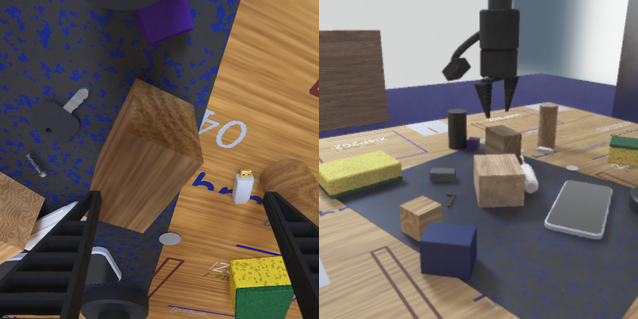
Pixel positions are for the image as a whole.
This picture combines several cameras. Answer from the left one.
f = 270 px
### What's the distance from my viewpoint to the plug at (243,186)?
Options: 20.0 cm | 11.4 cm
20.0 cm

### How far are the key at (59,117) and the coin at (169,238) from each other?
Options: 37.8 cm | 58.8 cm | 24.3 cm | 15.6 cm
15.6 cm

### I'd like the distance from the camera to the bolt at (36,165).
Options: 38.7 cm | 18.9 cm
18.9 cm

